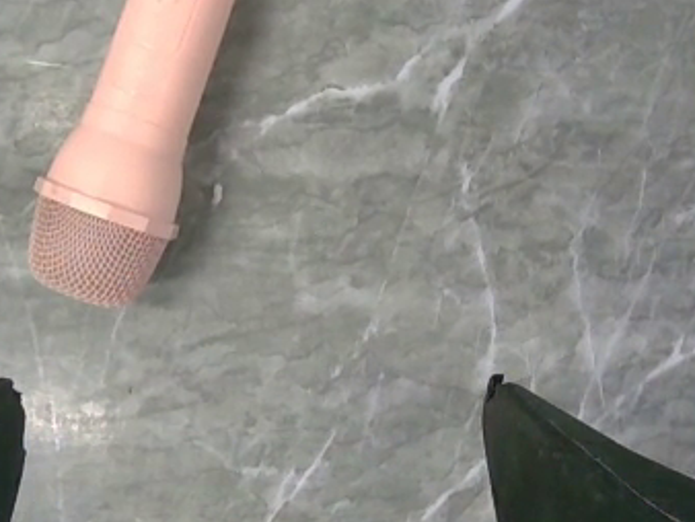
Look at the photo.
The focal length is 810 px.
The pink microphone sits 12.9 cm from the gripper's fingertips.
